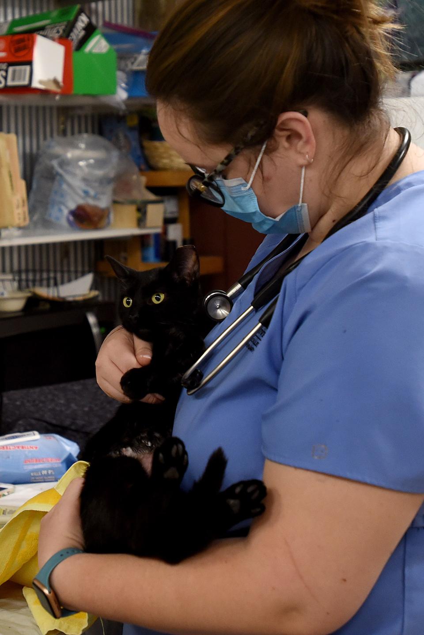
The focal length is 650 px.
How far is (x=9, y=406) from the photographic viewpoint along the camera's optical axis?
1.86 meters

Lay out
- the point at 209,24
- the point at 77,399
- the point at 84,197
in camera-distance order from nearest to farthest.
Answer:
1. the point at 209,24
2. the point at 77,399
3. the point at 84,197

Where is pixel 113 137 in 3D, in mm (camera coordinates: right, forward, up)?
(-526, 3463, 962)

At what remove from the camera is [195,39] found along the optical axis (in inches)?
29.3

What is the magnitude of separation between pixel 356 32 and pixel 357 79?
0.06 meters

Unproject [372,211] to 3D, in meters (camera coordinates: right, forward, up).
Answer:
(0.19, 0.75, 0.12)

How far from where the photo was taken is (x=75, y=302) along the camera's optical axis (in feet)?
9.40

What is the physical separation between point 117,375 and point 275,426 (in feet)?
1.70

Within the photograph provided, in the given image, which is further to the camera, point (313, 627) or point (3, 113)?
point (3, 113)

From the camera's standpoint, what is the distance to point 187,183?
0.96m

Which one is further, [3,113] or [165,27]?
[3,113]

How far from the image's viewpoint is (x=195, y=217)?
3988 mm

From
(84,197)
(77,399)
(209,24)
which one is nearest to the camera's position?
(209,24)

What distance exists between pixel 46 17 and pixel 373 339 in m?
2.56

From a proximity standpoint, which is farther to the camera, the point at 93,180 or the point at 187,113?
the point at 93,180

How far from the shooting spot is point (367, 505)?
63 centimetres

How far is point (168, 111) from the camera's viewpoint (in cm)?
83

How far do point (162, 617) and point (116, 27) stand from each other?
114 inches

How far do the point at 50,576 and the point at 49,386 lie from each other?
1.27 m

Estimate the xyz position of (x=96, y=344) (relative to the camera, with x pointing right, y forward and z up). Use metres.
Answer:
(-0.50, 2.81, -0.12)

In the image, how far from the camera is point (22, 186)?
2480 mm

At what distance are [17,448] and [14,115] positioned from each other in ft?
7.64

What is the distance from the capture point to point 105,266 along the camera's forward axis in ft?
11.8
